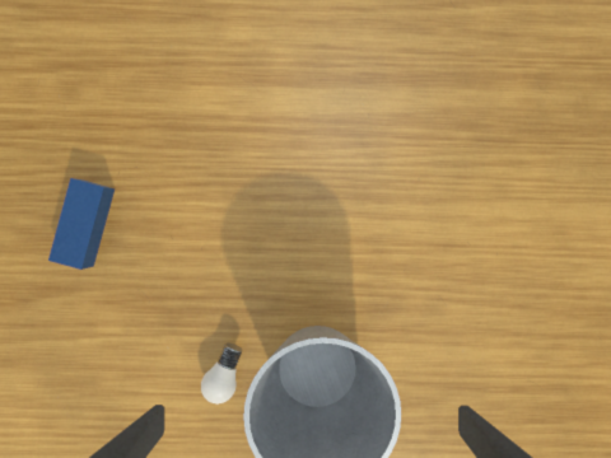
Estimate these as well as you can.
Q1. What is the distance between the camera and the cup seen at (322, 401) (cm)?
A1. 34.2 centimetres

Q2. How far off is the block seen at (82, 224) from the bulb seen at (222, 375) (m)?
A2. 0.141 metres

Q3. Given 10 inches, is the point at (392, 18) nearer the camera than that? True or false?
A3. false

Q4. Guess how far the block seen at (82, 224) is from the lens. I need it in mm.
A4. 320 millimetres

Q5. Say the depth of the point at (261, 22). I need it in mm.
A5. 337 millimetres

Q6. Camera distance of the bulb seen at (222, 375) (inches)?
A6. 12.7 inches

